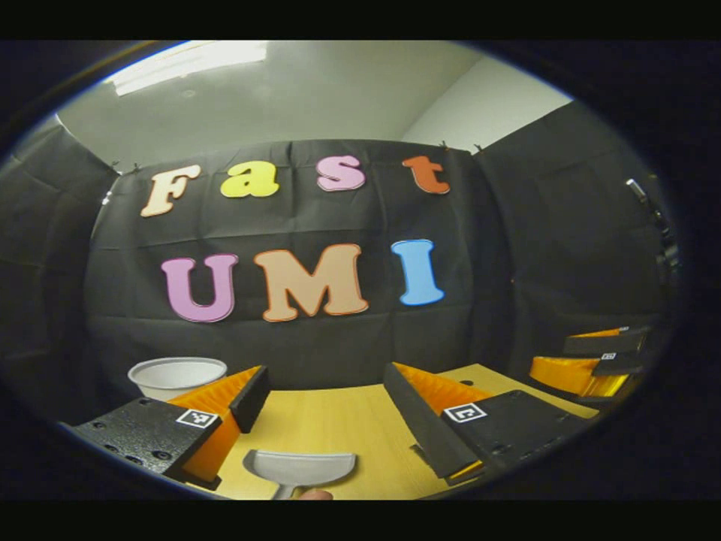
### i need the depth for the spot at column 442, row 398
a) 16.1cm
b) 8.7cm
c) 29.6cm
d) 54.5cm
b

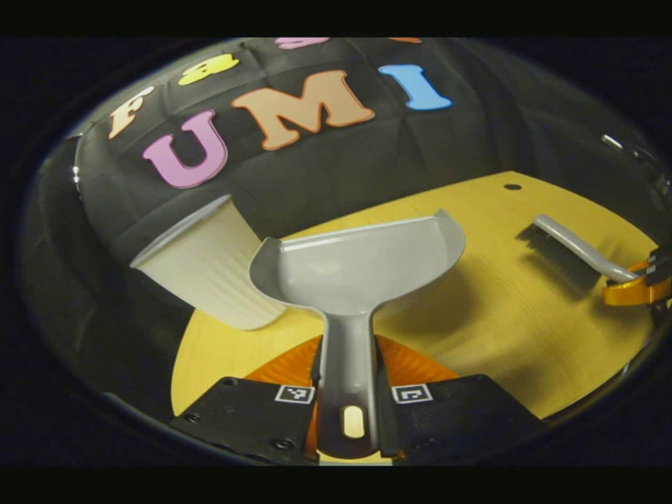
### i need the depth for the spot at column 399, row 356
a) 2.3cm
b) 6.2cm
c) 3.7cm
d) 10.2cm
d

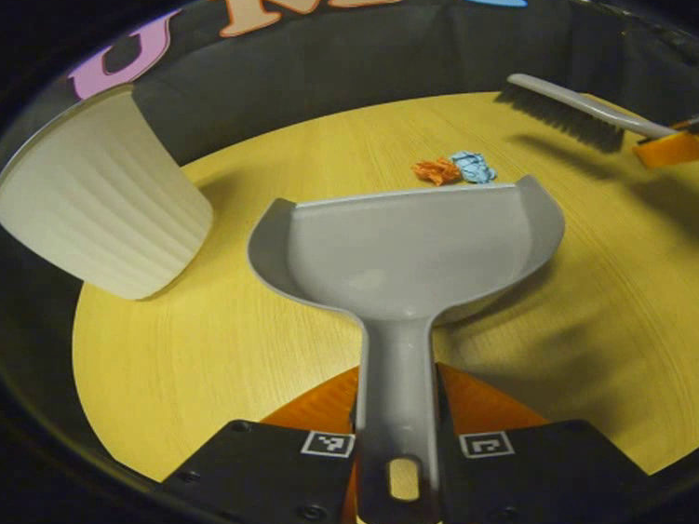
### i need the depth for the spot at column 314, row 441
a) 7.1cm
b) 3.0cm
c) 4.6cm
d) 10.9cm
a

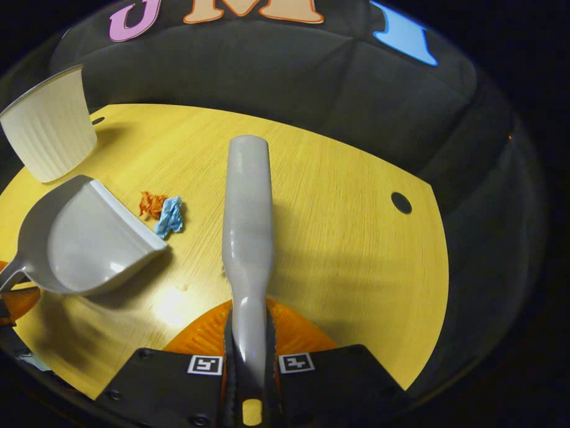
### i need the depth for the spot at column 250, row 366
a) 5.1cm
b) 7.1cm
b

